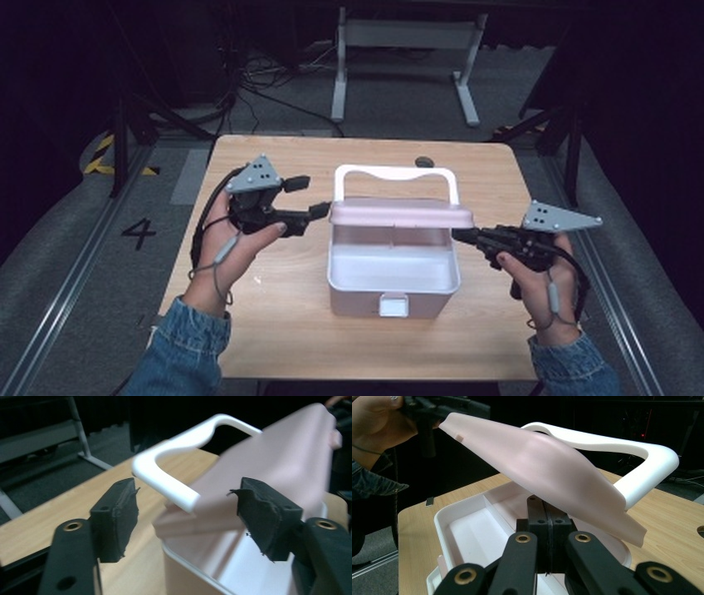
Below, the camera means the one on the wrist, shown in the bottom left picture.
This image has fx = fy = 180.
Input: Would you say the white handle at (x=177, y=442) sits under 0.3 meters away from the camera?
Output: Yes.
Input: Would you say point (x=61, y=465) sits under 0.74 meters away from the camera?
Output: No.
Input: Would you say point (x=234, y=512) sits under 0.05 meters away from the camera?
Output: No.
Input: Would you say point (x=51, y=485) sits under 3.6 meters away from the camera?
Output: Yes.
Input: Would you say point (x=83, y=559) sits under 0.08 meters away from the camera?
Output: Yes.
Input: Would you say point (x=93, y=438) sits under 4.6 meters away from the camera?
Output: Yes.
